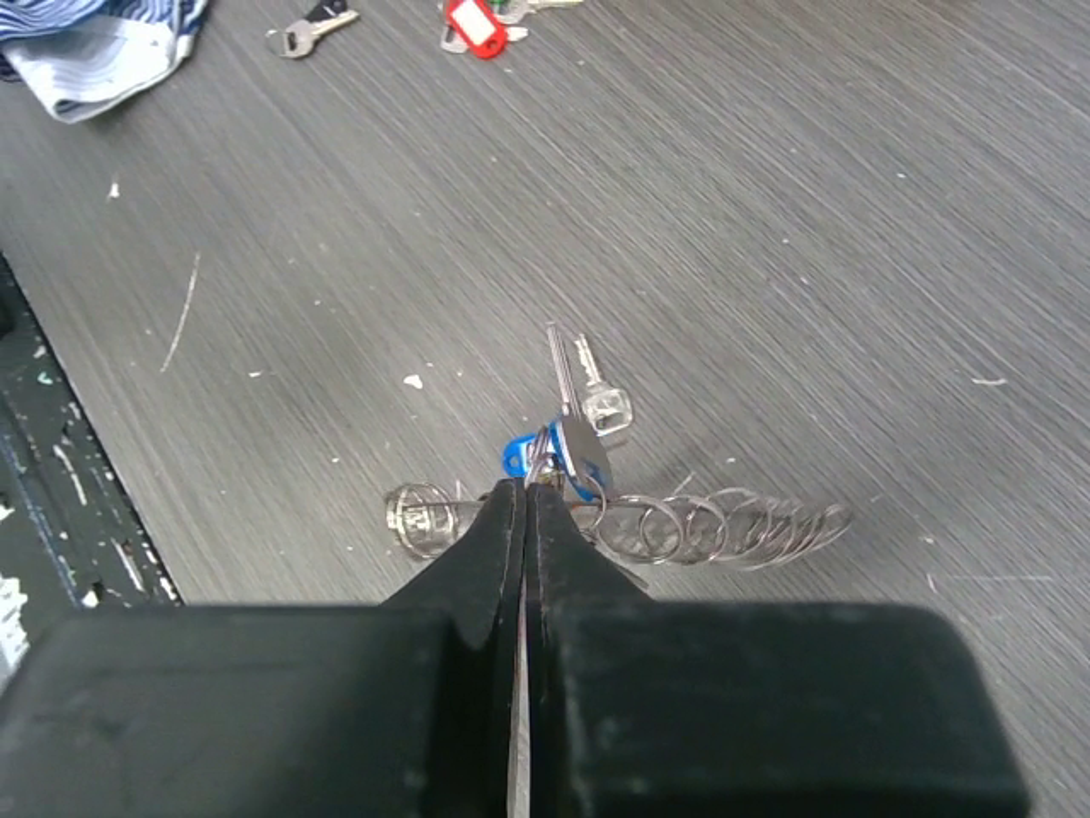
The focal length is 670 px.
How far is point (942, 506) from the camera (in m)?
0.28
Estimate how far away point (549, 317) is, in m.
0.35
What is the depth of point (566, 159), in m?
0.36
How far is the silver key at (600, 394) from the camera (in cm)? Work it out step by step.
Actual span ≈ 5.1 cm
Endpoints: (575, 342), (619, 431)
Apparent span = sqrt((619 - 575)^2 + (431 - 342)^2) = 99 px
Distance from the camera = focal length * actual span / apparent span = 670 * 5.1 / 99 = 34.5 cm
